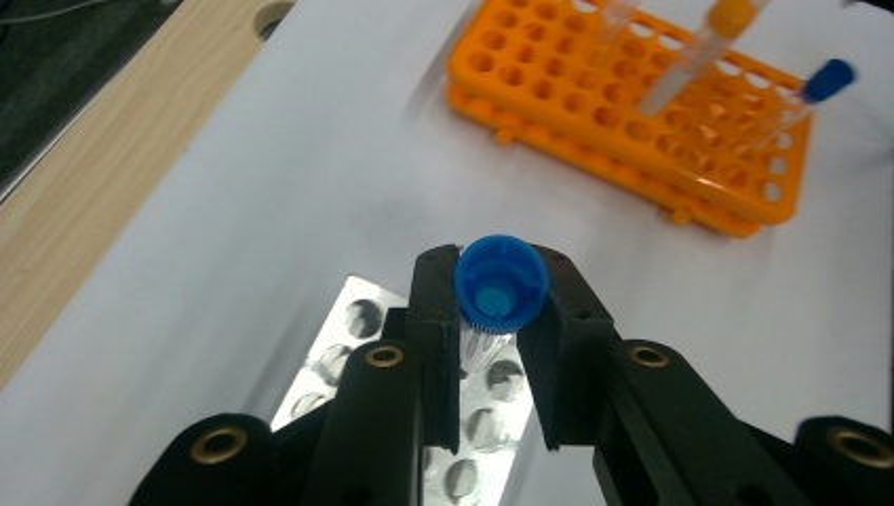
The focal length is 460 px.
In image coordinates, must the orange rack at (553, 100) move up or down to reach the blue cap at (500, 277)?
Down.
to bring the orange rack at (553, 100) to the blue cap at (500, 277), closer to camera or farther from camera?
Closer.
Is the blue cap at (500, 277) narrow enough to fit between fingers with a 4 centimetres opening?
Yes.
